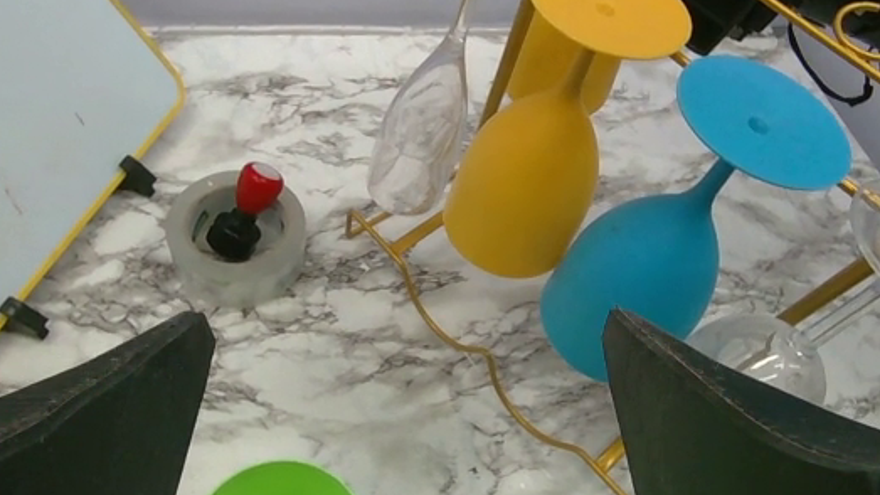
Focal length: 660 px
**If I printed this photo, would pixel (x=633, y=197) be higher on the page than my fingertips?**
Yes.

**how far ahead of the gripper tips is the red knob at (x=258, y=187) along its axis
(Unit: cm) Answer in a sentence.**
Measured along the approach axis, the fingertips are short of the red knob at (x=258, y=187) by 29 cm.

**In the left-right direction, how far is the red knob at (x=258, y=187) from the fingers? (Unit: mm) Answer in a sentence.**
Compared with the fingertips, the red knob at (x=258, y=187) sits off to the side by 135 mm left.

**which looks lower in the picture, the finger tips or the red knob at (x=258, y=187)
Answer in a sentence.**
In the picture, the finger tips appear lower than the red knob at (x=258, y=187).

